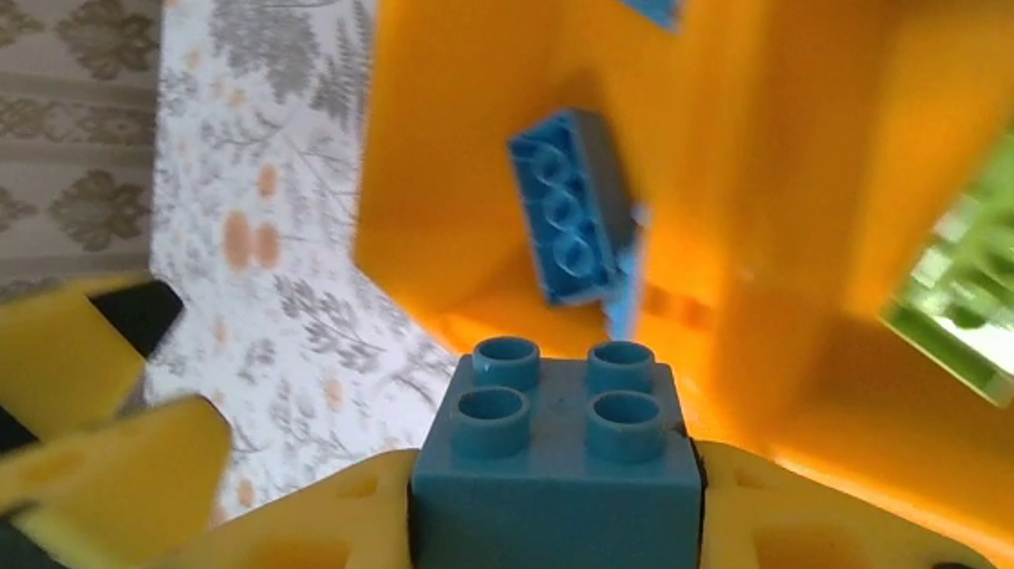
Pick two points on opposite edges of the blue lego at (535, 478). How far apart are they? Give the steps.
Physical size ≈ 3.2 cm
Endpoints: (415, 472), (700, 488)
Size in the image = sqrt((700 - 415)^2 + (488 - 472)^2) = 285 px
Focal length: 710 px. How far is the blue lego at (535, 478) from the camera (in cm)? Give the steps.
Distance = focal length * physical size / size in the image = 710 * 3.2 / 285 = 8.0 cm
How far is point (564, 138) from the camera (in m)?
0.246
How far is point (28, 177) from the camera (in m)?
0.540
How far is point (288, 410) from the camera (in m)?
0.415
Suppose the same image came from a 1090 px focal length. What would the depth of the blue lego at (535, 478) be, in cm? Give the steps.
Distance = focal length * physical size / size in the image = 1090 * 3.2 / 285 = 12.2 cm
